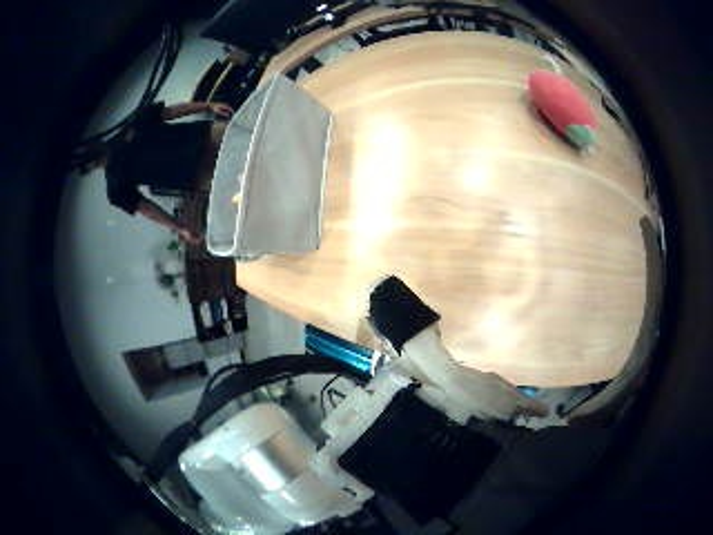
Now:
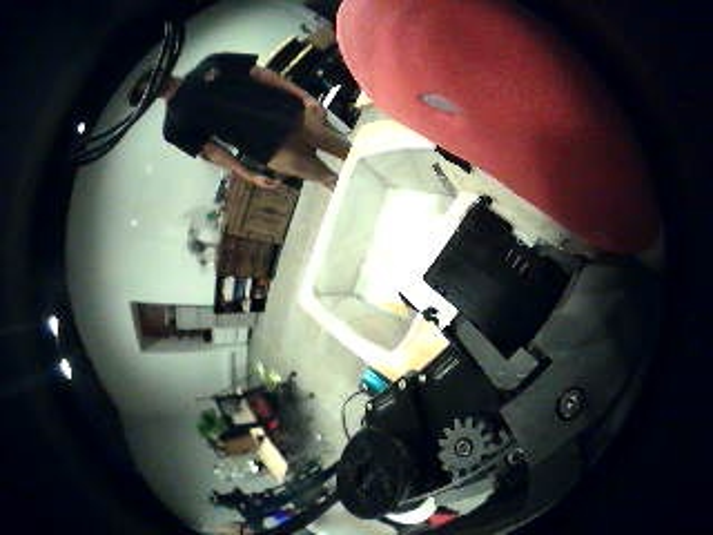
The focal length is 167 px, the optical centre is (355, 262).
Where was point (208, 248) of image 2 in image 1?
[176, 279]
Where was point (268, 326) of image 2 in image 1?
[256, 343]
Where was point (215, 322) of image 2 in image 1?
[204, 352]
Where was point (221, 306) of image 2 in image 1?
[204, 334]
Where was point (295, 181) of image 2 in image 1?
hidden
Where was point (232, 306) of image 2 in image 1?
[215, 331]
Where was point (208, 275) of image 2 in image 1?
[183, 306]
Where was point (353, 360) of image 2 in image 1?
hidden
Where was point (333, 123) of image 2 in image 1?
hidden
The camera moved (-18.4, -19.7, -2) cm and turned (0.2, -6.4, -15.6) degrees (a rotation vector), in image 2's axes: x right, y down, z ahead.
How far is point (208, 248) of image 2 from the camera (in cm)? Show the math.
Match in image 1: (176, 279)
Lens distortion: too large to triangulate
Depth by eye ≈ 173.6 cm
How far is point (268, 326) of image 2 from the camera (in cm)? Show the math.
Match in image 1: (256, 343)
Lens distortion: too large to triangulate
Depth by eye ≈ 233.8 cm
